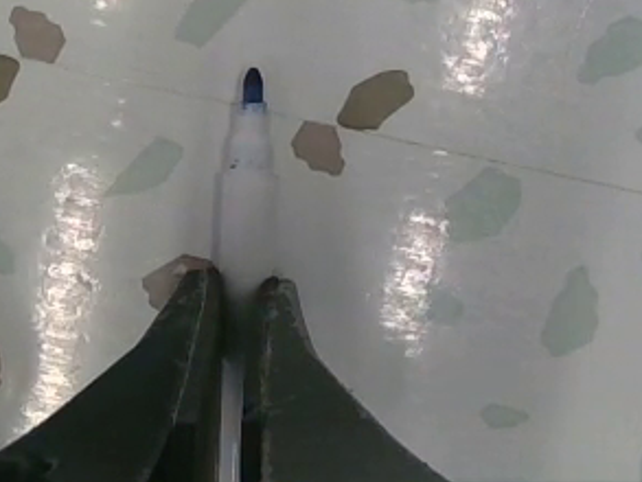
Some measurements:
Relative to the camera, the surface at [559, 375] sits at a depth of 0.162 meters.
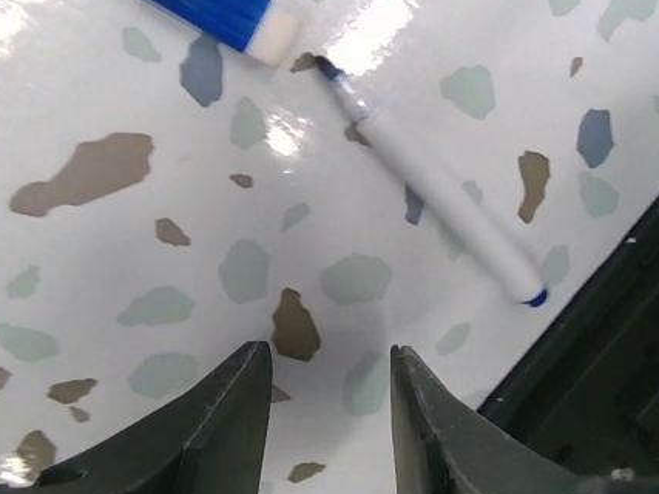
Relative to the camera, the surface at [422, 253] sits at a depth of 0.156 meters.
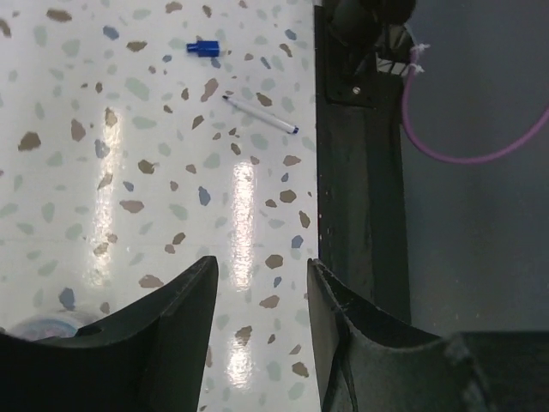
Relative to the camera, the surface at [470, 309] sits at a depth of 0.416 meters.
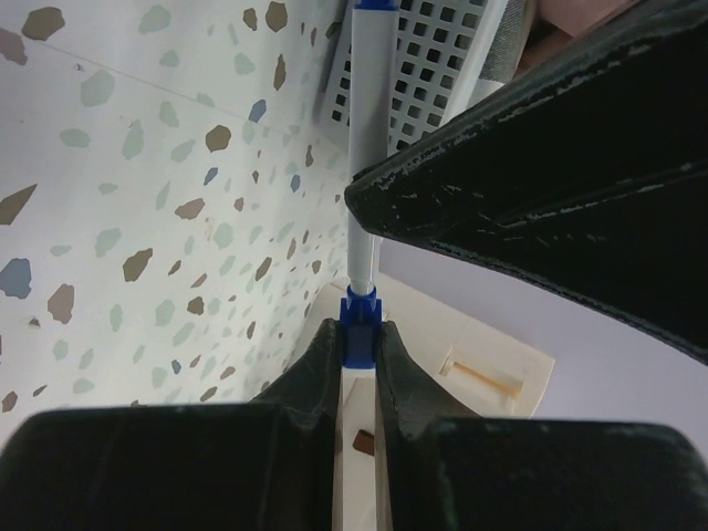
Relative to the camera, the surface at [646, 204] sits at a depth of 0.077 meters.
